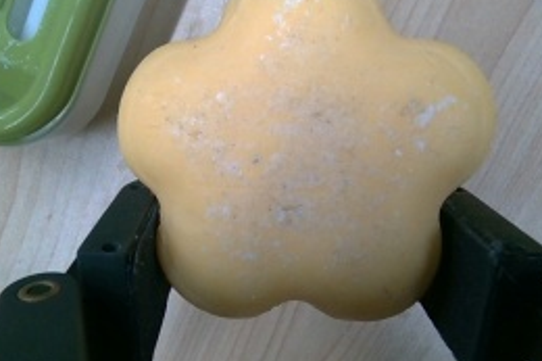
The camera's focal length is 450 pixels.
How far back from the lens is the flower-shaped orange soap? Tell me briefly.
From the viewpoint of this photo, the flower-shaped orange soap is 7.0 centimeters away.
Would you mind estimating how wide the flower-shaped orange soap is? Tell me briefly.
To grasp the flower-shaped orange soap, the gripper must open about 6.0 centimeters.
